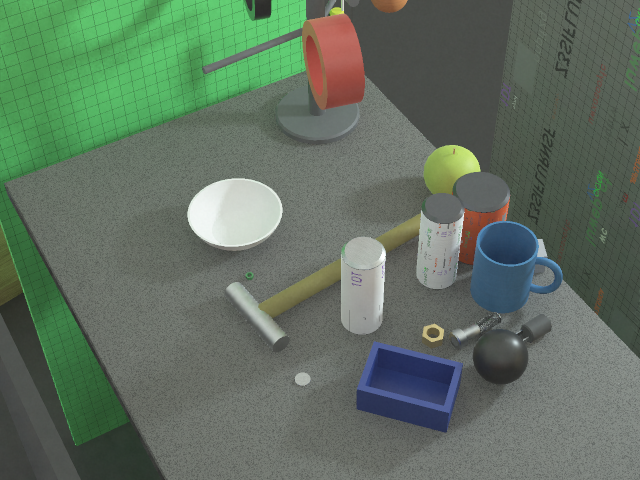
Query: depth from camera for the nut located at (435,331)
[m] Round it.
Result: 1.4 meters
Query: depth from camera for the bolt located at (473,330)
[m] Round it.
Result: 1.3 meters
Query: depth from camera for the hammer located at (302,290)
[m] Round it.
Result: 1.4 meters
Query: depth from camera for the spot at pixel (81,269)
[m] Round it.
Result: 1.4 meters
Query: depth from camera for the spot at pixel (455,147)
[m] Round it.
Result: 1.5 meters
